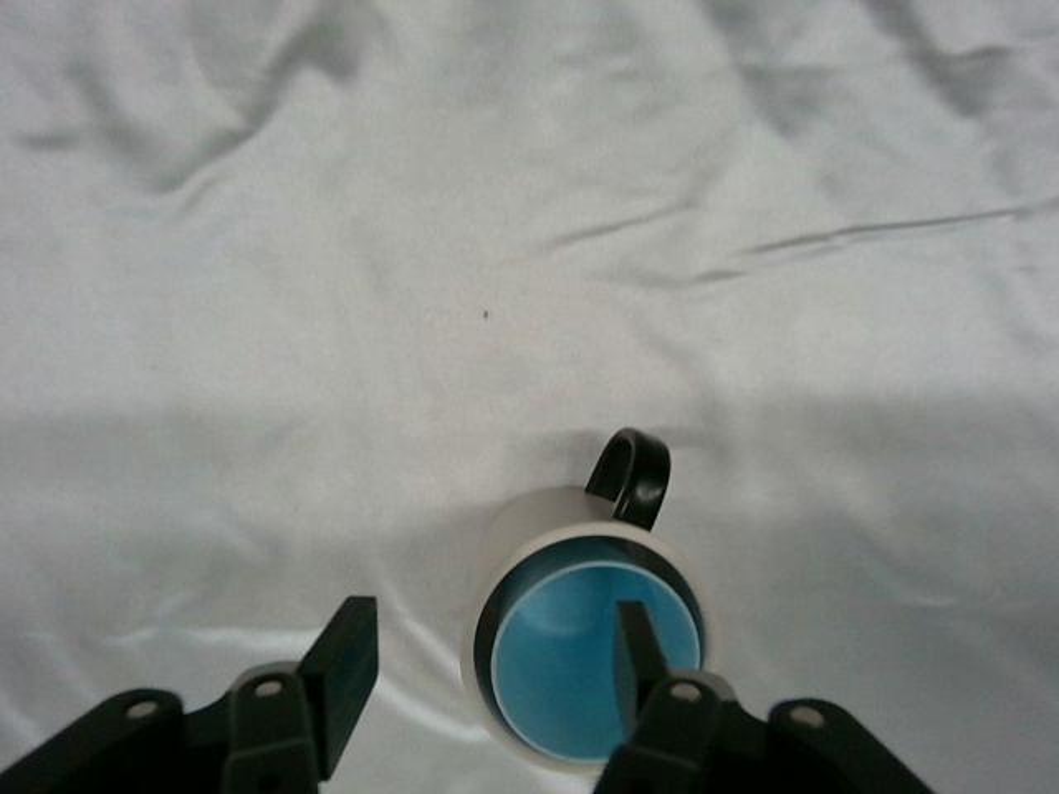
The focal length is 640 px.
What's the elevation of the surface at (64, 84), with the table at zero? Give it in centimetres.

0.0 cm

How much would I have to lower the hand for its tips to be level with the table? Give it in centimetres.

14.2 cm

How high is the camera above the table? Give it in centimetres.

30.2 cm

